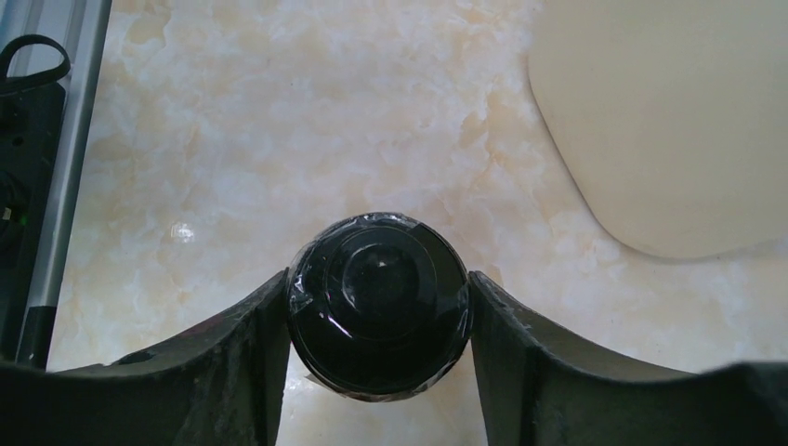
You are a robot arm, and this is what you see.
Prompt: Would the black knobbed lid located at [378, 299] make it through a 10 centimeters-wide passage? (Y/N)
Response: Y.

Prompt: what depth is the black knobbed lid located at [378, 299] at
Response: Approx. 11.4 centimeters.

